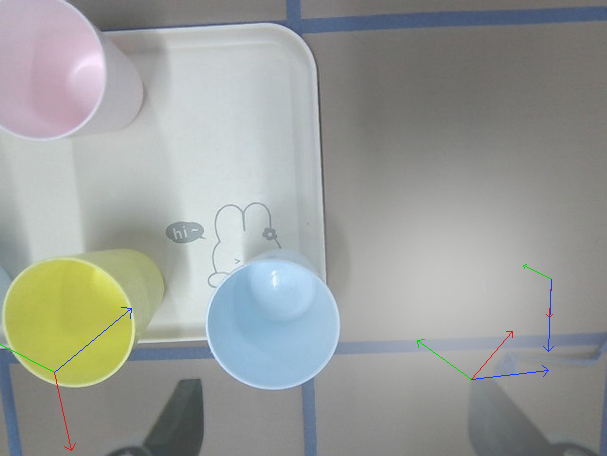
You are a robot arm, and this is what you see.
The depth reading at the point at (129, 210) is 13 in.
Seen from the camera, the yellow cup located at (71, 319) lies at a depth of 12 in.
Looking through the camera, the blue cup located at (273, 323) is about 13 in away.
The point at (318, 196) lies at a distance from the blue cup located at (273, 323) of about 4 in.
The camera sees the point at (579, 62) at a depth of 12 in.
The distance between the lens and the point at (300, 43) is 12 in.
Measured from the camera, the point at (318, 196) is 13 in away.
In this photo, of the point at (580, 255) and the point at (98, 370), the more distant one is the point at (580, 255).
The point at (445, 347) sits 13 in from the camera.
